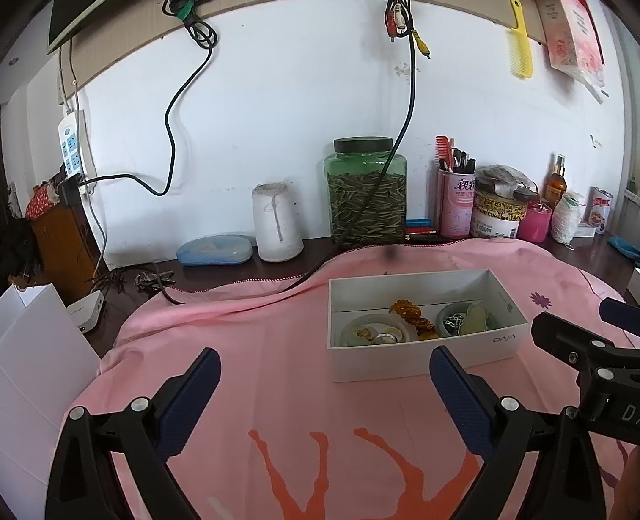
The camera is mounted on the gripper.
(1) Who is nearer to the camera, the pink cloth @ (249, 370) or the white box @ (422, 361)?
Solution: white box
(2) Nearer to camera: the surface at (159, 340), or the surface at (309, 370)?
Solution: surface at (309, 370)
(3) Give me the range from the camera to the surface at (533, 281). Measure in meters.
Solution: 0.281
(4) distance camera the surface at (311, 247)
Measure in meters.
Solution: 0.439
